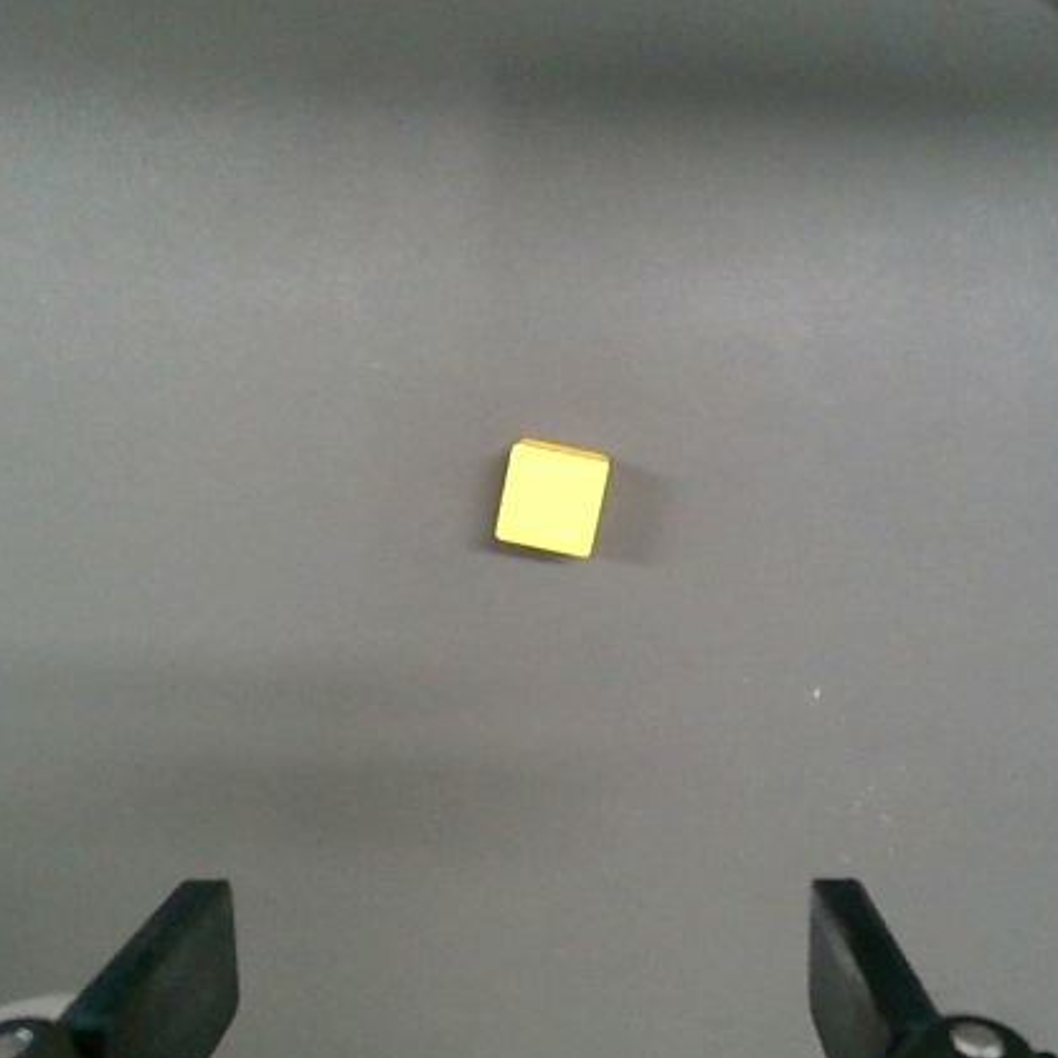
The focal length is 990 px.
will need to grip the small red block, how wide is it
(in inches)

Not in view.

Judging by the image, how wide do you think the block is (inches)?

2.1 inches.

